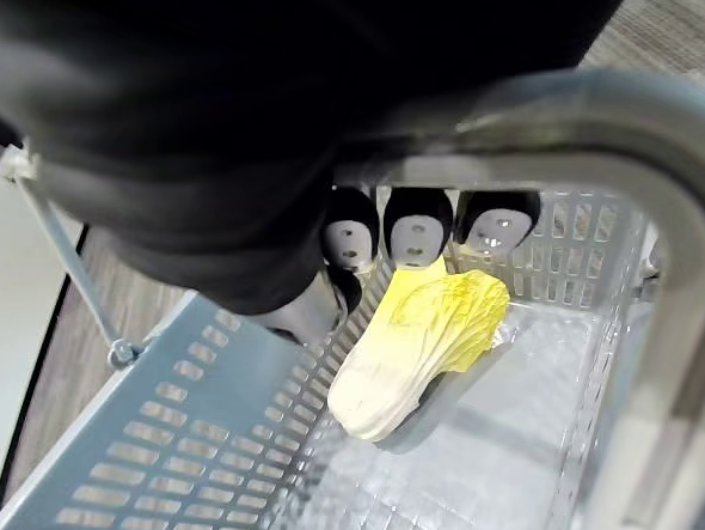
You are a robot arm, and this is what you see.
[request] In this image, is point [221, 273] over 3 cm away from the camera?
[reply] yes
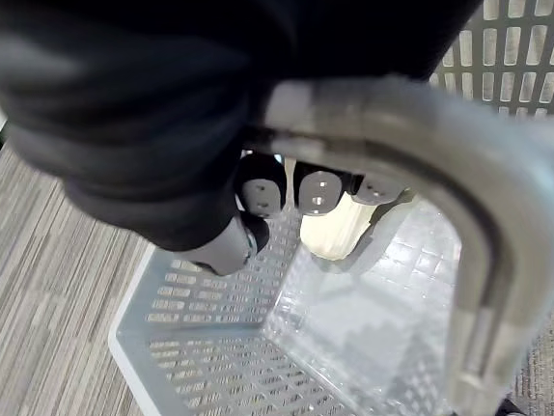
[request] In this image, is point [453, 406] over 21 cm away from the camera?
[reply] no
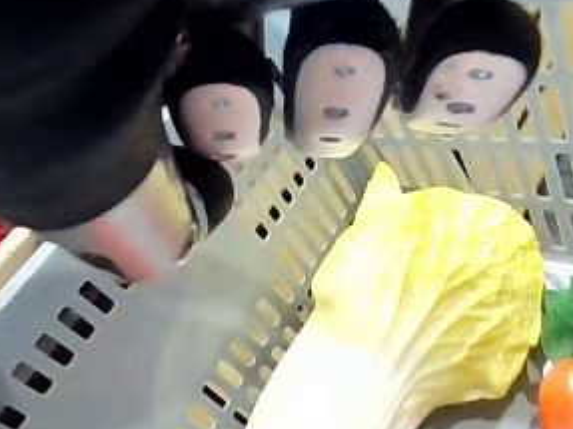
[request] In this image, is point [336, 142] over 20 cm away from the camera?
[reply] no
